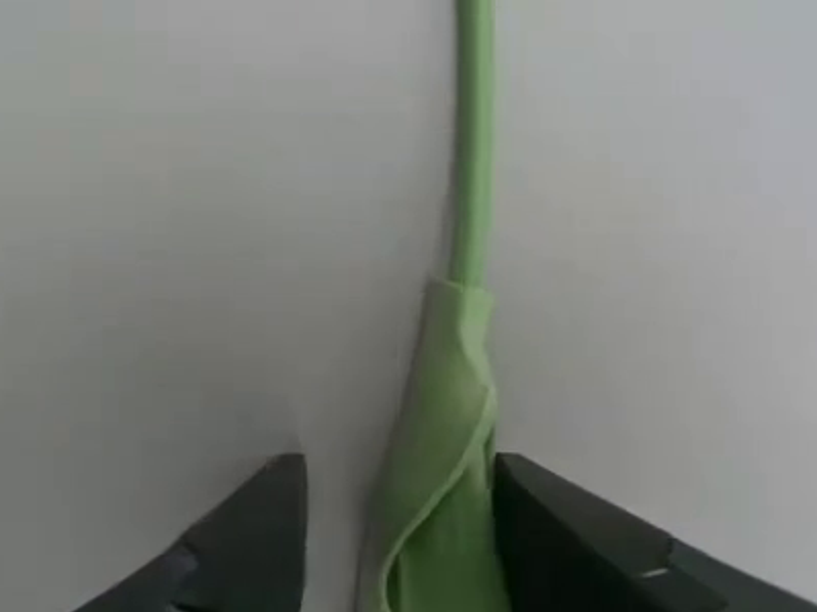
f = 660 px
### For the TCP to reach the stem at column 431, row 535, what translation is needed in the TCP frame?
right: 0.3 in, down: 0.5 in, forward: 0.1 in

